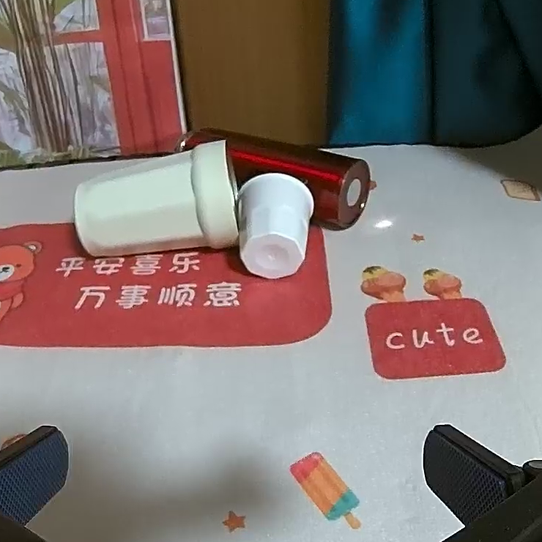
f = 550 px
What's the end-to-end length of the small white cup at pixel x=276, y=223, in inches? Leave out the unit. 3.3
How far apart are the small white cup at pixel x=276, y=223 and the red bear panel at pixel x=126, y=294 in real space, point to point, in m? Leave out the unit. 0.131
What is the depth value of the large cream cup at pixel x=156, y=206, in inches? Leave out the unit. 16.6
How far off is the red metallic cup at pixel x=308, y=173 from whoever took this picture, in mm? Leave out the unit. 453
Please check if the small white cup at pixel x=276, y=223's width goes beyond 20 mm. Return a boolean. True
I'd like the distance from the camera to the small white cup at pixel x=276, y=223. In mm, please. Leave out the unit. 404
